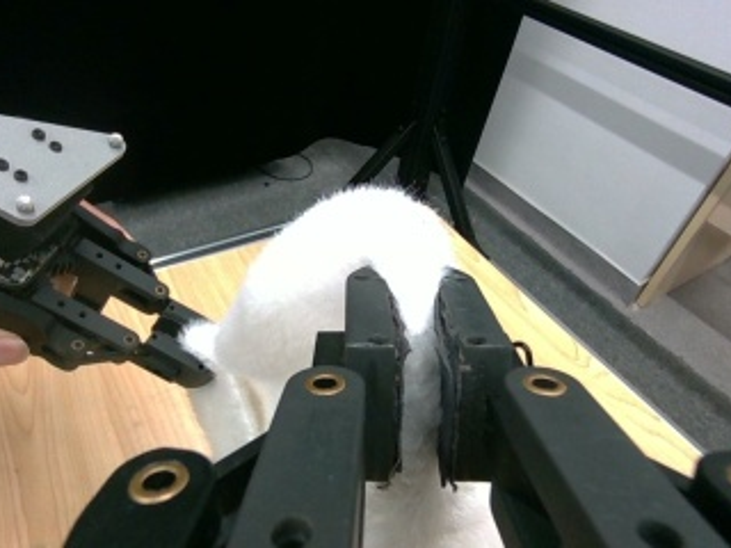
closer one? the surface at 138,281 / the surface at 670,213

That would be the surface at 138,281.

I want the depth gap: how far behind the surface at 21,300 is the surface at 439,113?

I'd say 1.24 meters.

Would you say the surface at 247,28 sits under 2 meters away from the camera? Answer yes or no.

yes

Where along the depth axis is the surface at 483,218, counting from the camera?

1.70 meters.

